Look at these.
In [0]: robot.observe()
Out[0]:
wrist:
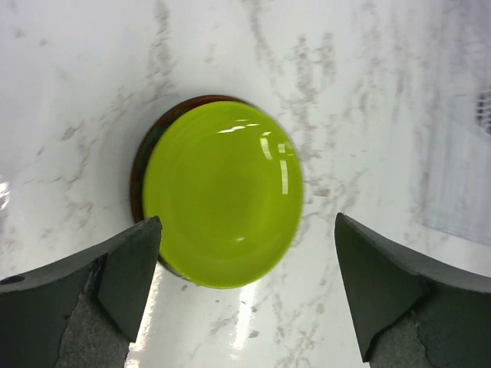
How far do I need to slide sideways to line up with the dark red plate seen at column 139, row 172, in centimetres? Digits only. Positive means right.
-8.0
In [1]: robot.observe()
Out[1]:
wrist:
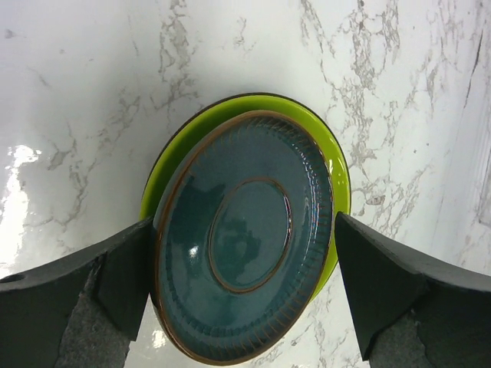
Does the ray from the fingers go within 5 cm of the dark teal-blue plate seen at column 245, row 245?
yes
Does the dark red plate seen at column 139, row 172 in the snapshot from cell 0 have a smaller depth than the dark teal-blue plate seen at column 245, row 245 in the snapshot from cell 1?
no
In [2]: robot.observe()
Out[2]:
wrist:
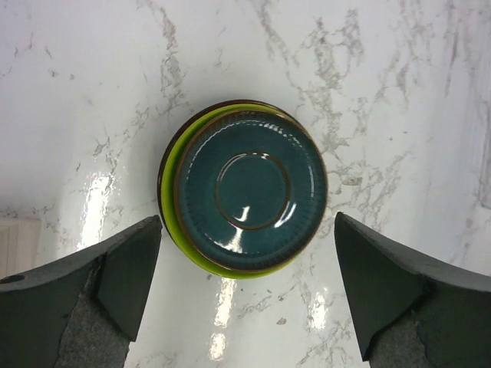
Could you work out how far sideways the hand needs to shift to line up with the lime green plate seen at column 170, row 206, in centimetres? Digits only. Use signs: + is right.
-6.0
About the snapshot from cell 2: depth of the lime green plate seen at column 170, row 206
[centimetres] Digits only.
23.7
